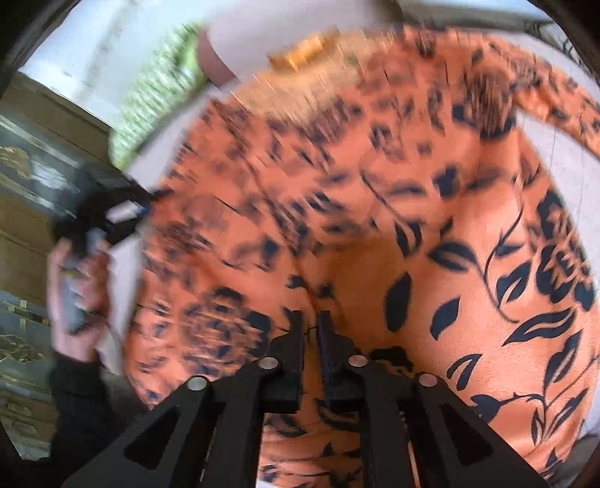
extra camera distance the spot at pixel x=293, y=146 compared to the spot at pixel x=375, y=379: 12.9 cm
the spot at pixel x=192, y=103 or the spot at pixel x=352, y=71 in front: The spot at pixel x=352, y=71
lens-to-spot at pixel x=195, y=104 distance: 46.4 cm
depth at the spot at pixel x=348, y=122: 17.6 cm
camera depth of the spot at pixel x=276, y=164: 19.0 cm
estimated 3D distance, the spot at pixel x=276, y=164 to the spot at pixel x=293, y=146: 2.5 cm
